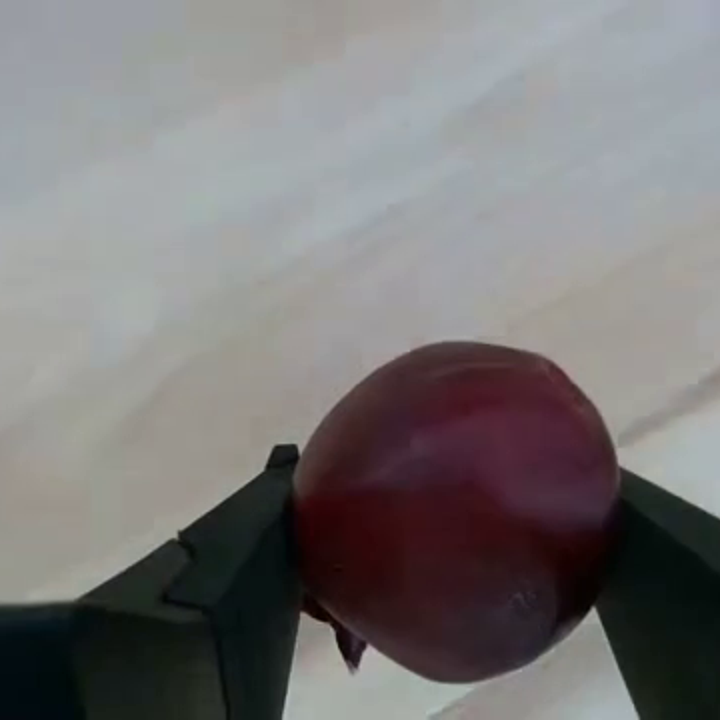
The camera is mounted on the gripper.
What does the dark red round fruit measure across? 4.2 centimetres
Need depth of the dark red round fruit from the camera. 8.0 centimetres
